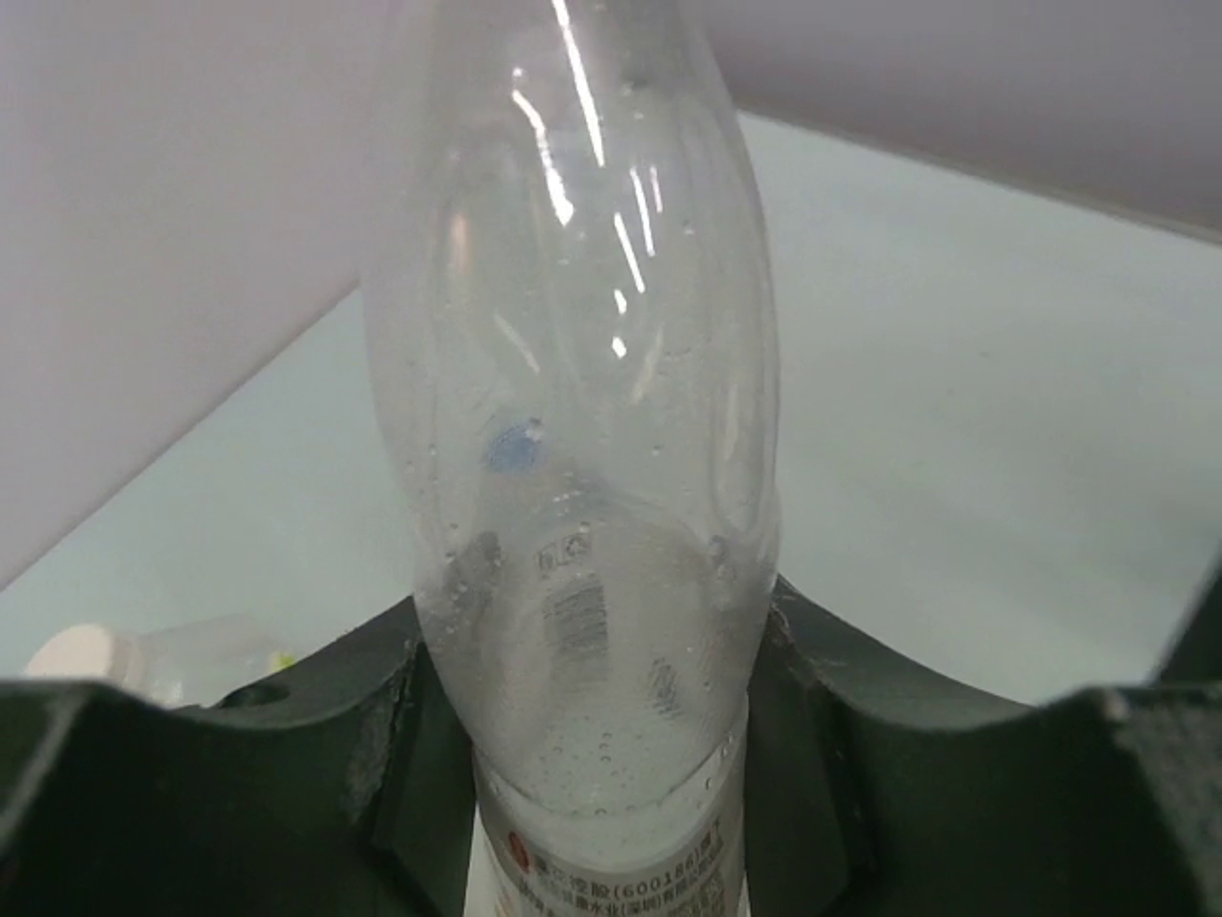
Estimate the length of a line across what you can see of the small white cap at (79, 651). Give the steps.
Real size ≈ 3.5 cm
Edge pixels: (40, 649), (131, 655)
Size in pixels = √((131 - 40)² + (655 - 649)²) = 91 px
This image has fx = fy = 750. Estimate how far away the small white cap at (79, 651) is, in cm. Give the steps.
Distance from the camera = focal length × real size / size in pixels = 750 × 3.5 / 91 = 28.8 cm
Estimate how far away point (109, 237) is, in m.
0.567
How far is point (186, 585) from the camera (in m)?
0.585
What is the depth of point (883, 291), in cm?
57.1
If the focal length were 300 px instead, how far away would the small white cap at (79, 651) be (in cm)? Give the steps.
Distance from the camera = focal length × real size / size in pixels = 300 × 3.5 / 91 = 11.5 cm
